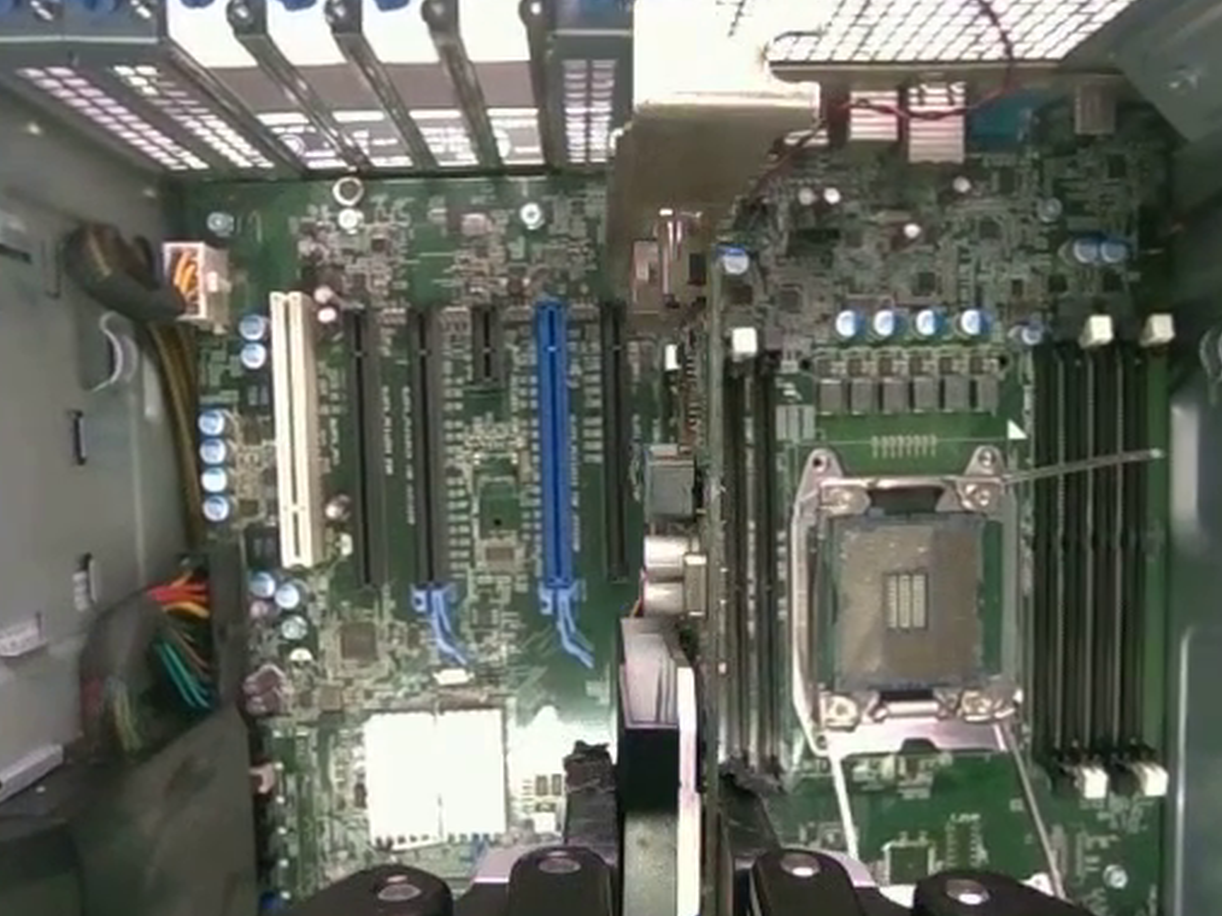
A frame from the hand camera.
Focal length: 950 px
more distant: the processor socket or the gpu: The processor socket
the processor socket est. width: 76 mm
